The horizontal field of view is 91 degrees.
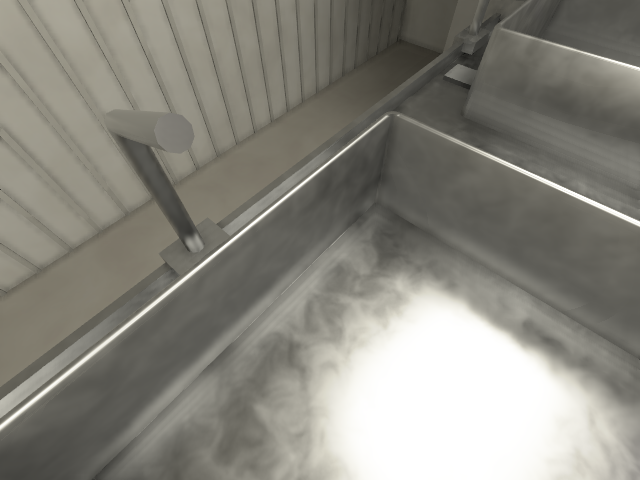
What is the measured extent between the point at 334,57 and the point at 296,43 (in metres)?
0.481

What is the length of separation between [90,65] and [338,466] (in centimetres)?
172.9

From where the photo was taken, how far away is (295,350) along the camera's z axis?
566 millimetres

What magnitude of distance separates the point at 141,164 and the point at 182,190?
5.494ft

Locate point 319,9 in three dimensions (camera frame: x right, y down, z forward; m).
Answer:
(-0.003, -1.569, 2.136)

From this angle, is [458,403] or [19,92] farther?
[19,92]

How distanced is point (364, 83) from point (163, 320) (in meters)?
2.740

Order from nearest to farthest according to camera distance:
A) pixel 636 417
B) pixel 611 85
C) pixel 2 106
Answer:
pixel 636 417 → pixel 611 85 → pixel 2 106

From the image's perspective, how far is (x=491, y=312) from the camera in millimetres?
602

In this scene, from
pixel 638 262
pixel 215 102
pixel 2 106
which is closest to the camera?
pixel 638 262

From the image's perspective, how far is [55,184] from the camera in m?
1.484

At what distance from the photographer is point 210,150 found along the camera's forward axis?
2082mm

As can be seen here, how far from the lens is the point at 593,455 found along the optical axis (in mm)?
473

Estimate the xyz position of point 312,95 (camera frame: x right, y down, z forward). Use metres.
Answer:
(-0.061, -1.181, 2.565)

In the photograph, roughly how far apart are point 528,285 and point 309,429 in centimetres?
48.6

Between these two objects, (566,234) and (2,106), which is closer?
(566,234)

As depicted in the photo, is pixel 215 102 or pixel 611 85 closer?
pixel 611 85

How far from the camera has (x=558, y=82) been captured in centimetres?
74.8

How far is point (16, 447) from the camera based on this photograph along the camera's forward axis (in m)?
0.319

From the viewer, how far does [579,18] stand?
44.08 inches

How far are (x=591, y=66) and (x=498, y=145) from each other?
24.2 centimetres

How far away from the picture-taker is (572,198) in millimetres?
455

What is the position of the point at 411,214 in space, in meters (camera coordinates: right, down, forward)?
(0.206, -0.057, 0.708)
